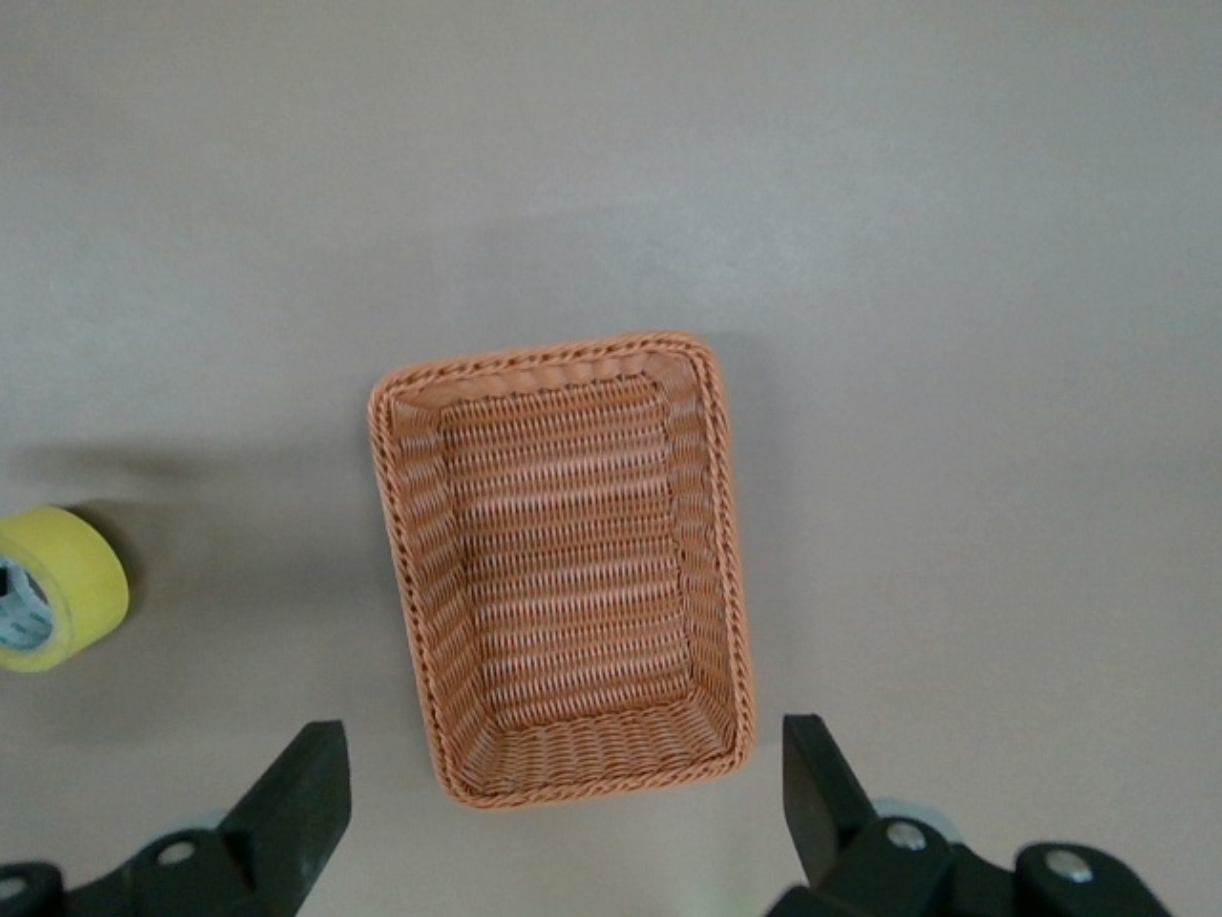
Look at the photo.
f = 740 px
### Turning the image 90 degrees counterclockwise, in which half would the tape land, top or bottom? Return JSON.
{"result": "bottom"}

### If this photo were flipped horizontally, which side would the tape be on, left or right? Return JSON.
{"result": "right"}

